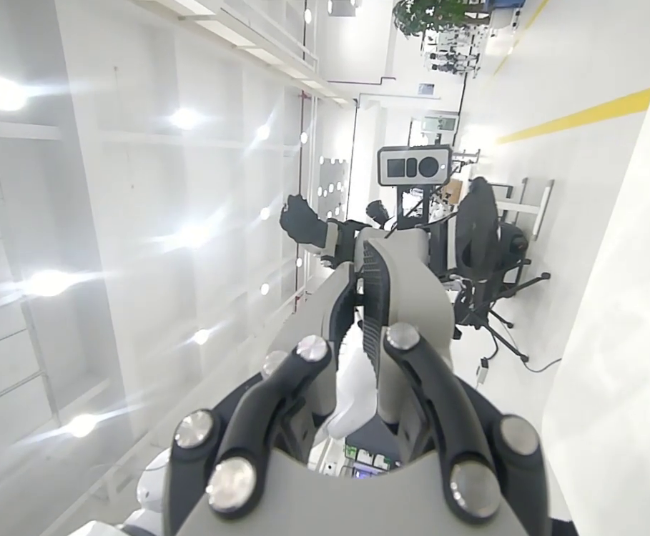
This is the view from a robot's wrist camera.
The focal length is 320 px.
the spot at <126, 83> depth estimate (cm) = 476
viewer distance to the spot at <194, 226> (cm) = 574
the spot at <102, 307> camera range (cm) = 491
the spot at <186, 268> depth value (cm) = 582
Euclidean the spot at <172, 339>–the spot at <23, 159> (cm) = 313
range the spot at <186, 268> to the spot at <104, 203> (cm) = 158
